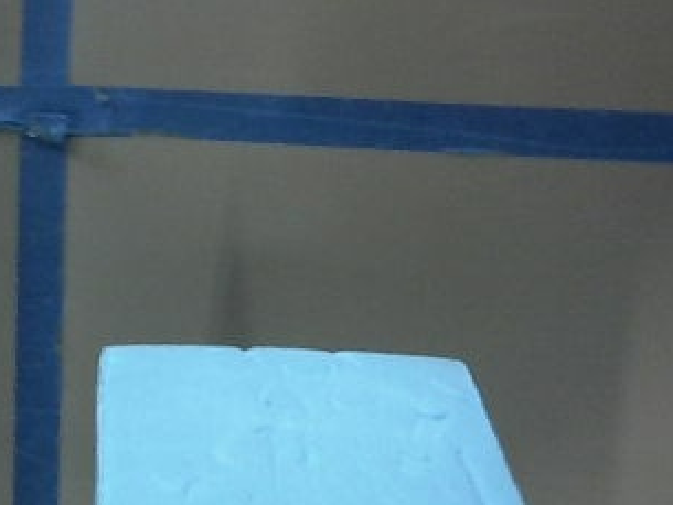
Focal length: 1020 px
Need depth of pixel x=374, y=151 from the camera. The depth of pixel x=374, y=151 is 21.3 cm.
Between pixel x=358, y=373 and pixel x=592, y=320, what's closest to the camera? Comparing pixel x=358, y=373 with pixel x=592, y=320, the nearer to the camera is pixel x=358, y=373.
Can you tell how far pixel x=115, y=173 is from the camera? The camera is separated from pixel x=115, y=173 by 21.1 cm.
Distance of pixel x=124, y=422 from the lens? The camera sees pixel x=124, y=422 at a depth of 14.0 cm.
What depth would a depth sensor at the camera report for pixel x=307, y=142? The picture puts pixel x=307, y=142 at a depth of 21.2 cm.
